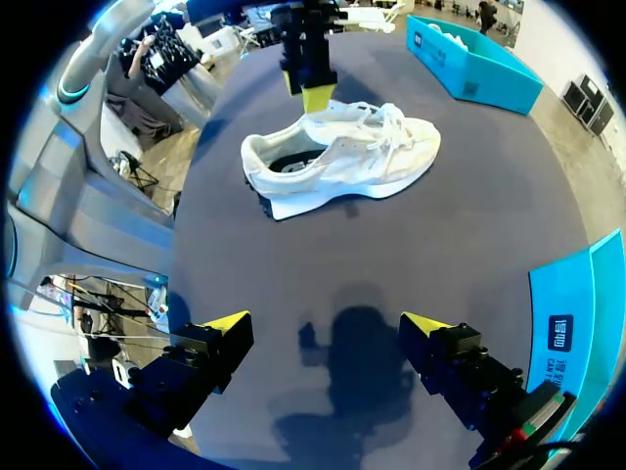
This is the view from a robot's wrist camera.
I want to know how far pixel (262, 267) is from the camera. Answer: 285 millimetres
Along the viewing direction, how far away is pixel (456, 92)? Answer: 315 millimetres
distance from camera to pixel (224, 193)? Answer: 337 millimetres
Can you estimate how far pixel (202, 130) is from pixel (456, 92)? Answer: 646 millimetres
Give me the direct distance from pixel (415, 247) to pixel (224, 193). Answer: 330 millimetres
What's nearer the camera in this picture, pixel (306, 342) or pixel (244, 278)? Answer: pixel (306, 342)
